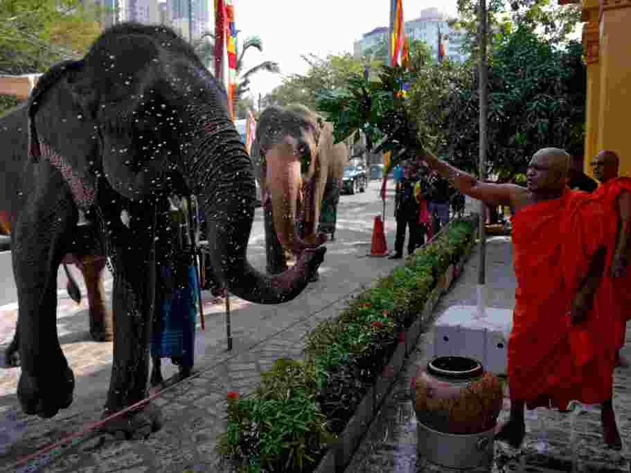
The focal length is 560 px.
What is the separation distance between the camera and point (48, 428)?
3.88m

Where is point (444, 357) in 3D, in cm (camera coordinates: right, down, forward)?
(84, 79, 363)

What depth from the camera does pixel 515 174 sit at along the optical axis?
1305 centimetres

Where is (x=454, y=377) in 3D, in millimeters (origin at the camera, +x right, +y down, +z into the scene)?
(827, 835, 3321)

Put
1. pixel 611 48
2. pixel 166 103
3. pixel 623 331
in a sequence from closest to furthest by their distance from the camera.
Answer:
pixel 166 103 → pixel 623 331 → pixel 611 48

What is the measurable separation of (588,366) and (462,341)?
56.1 inches

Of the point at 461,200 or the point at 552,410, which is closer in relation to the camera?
the point at 552,410

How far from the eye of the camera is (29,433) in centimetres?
383

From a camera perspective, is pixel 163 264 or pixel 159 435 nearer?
pixel 159 435

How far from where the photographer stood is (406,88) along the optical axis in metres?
7.79

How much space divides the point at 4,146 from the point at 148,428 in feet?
7.49

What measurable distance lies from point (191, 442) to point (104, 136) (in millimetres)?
2032

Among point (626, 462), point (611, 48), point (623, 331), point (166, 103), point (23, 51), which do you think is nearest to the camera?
point (166, 103)

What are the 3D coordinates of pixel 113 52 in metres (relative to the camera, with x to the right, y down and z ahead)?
(-1.13, -1.03, 3.09)

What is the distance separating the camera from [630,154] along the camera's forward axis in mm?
6833

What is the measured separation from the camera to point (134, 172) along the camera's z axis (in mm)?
2904

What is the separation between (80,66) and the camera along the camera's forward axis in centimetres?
322

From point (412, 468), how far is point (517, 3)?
1317cm

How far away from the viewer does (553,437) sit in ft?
12.4

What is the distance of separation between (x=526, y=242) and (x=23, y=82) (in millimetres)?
7014

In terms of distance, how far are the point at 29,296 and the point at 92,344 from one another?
2529 mm

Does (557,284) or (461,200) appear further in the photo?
(461,200)

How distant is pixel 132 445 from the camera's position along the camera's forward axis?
360 centimetres
